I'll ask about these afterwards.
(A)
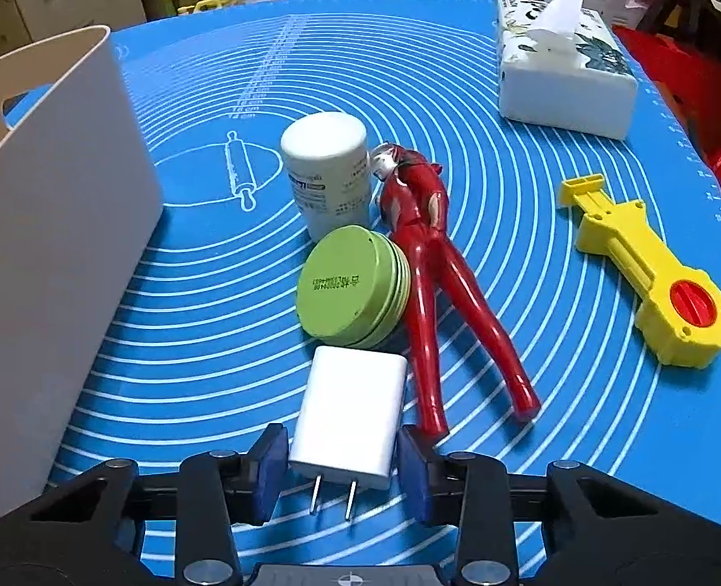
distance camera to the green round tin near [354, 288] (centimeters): 17.4
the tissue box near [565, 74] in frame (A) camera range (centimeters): 24.8
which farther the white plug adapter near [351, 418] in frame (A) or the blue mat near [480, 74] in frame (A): blue mat
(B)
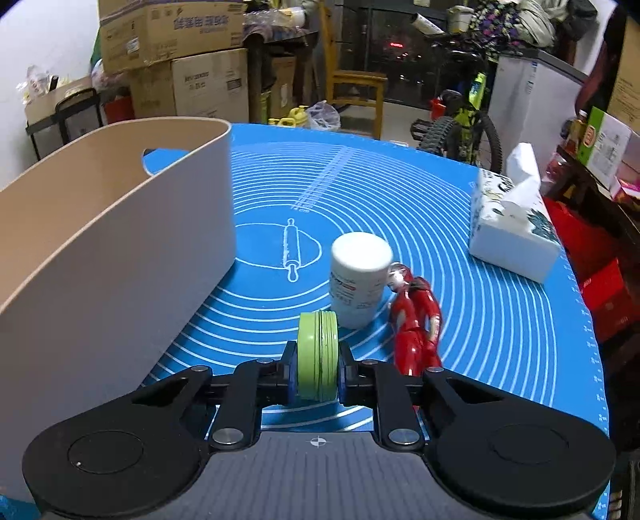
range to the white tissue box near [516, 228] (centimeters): 22.5
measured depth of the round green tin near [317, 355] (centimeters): 12.2
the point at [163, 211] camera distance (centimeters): 13.3
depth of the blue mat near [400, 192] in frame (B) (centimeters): 34.8
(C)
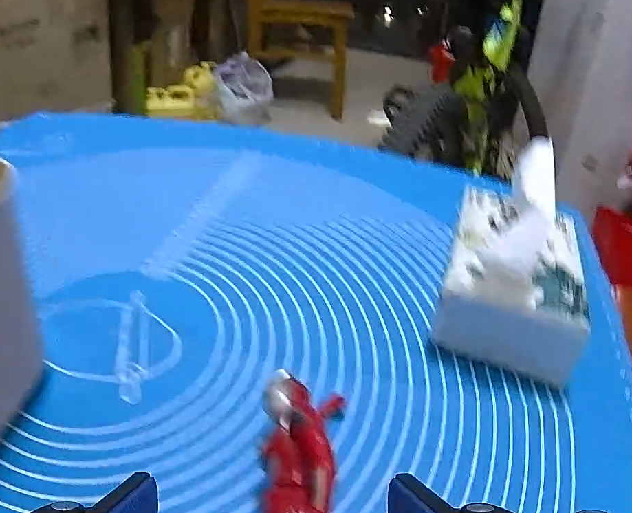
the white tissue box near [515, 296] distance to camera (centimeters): 26.4
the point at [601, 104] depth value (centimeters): 113.1
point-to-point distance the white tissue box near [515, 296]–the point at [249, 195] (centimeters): 23.9
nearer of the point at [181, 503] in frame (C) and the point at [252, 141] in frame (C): point at [181, 503] in frame (C)
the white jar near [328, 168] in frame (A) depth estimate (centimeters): 18.9
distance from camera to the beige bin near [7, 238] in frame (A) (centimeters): 13.0
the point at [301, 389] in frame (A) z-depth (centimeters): 18.8
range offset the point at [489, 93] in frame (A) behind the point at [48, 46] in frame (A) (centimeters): 12.0
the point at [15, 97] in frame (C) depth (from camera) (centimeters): 85.0
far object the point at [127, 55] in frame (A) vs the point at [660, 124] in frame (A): point at [127, 55] in frame (A)
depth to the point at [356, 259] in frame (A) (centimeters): 17.8
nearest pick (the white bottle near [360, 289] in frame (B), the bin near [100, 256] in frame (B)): bin
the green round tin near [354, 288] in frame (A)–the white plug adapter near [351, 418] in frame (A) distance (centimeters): 4.7
